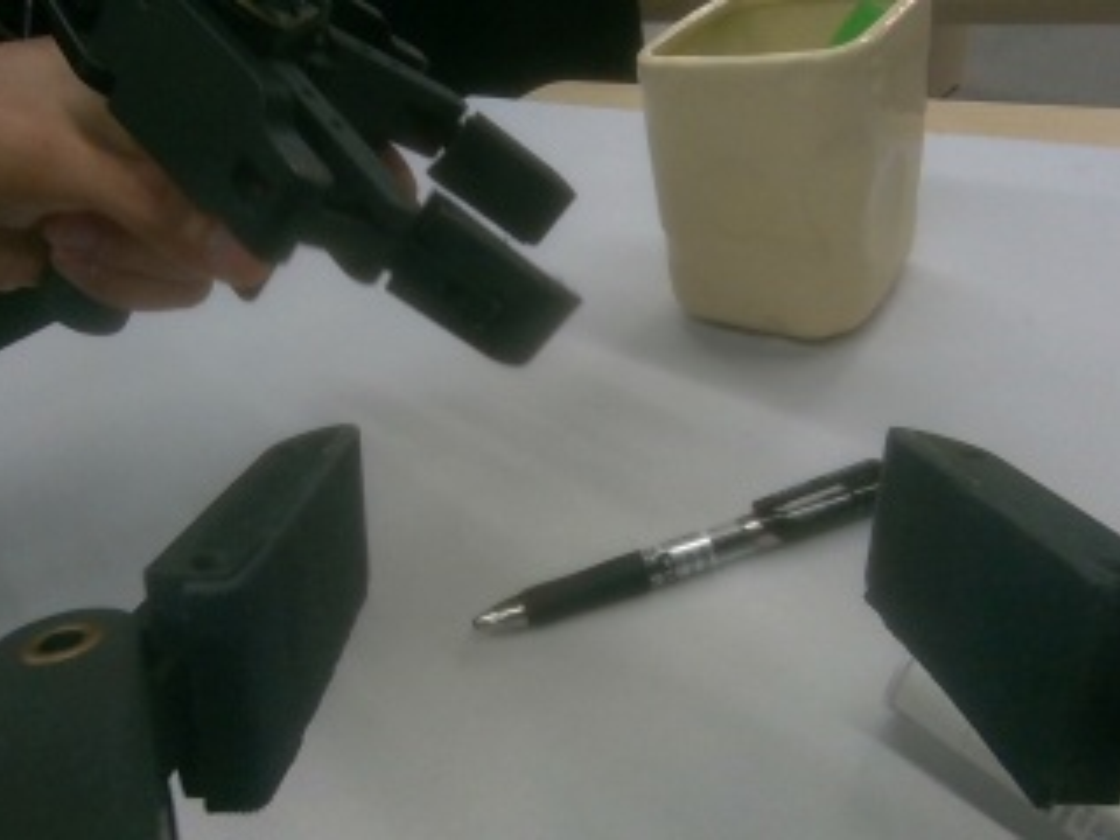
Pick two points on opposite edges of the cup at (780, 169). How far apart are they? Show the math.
Real span ≈ 9.7 cm
Endpoints: (656, 169), (918, 169)
Span in the image = 918 - 656 = 262 px
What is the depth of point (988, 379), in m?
0.264
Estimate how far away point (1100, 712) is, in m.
0.069
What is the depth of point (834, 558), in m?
0.224
